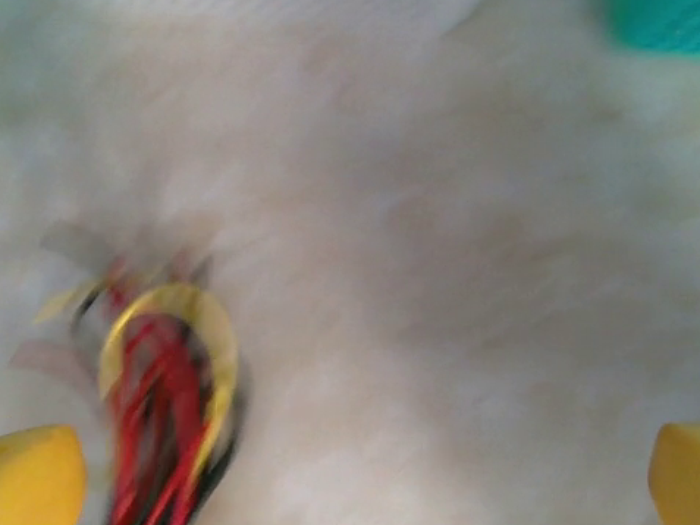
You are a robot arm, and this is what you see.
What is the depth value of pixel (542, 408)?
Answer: about 9.6 in
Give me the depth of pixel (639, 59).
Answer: about 11.2 in
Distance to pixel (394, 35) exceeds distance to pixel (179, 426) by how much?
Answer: about 2.7 in
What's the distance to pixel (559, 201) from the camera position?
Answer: about 10.5 in
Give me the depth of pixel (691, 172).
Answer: about 10.5 in
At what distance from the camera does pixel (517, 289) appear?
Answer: about 10.1 in
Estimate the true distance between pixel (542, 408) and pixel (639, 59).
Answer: about 7.2 in
